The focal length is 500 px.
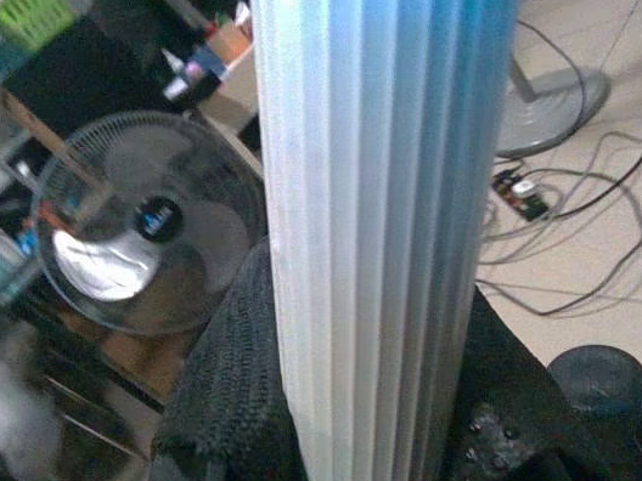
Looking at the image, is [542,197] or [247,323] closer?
[247,323]

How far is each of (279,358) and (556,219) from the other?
1.166 meters

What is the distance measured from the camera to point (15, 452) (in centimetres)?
118.2

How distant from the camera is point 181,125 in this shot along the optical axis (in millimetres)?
1023

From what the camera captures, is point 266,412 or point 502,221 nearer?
point 266,412

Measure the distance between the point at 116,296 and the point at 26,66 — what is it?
504 mm

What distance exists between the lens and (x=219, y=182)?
1.017 meters

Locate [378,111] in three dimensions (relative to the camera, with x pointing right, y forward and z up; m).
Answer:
(0.007, 0.057, 0.015)

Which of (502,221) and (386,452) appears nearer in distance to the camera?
(386,452)

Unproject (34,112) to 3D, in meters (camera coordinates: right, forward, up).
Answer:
(-0.574, 0.945, 0.257)

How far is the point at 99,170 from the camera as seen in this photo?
0.969 metres

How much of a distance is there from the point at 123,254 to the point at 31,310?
31.5 centimetres

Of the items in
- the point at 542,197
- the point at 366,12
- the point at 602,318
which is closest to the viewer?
the point at 366,12

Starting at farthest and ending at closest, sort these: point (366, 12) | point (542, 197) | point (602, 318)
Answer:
point (542, 197)
point (602, 318)
point (366, 12)

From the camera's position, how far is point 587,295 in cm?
94.2

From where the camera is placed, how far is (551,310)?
96.5 centimetres

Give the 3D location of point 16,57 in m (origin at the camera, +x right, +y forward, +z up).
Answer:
(-0.627, 0.965, 0.377)

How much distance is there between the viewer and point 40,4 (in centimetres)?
99.8

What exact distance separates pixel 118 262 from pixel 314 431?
0.959 meters

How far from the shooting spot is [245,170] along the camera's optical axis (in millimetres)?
1068

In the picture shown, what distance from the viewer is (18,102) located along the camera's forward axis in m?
0.932

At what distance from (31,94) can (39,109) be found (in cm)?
3.6

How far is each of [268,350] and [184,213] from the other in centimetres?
94.5
